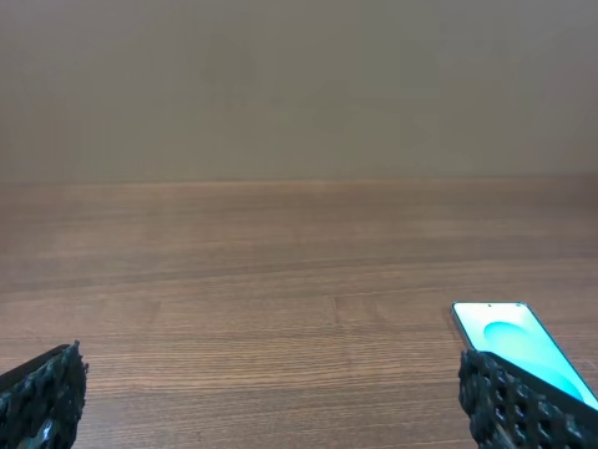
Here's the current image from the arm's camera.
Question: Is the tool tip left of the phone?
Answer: Yes.

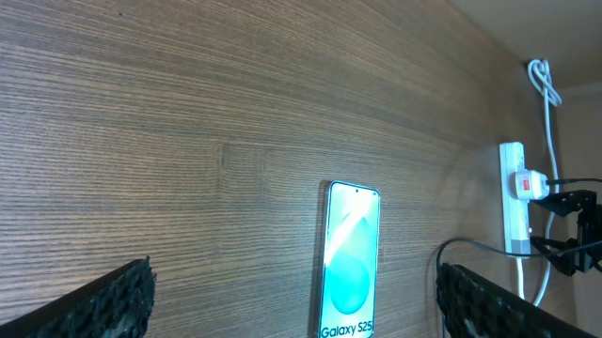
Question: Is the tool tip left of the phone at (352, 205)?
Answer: Yes.

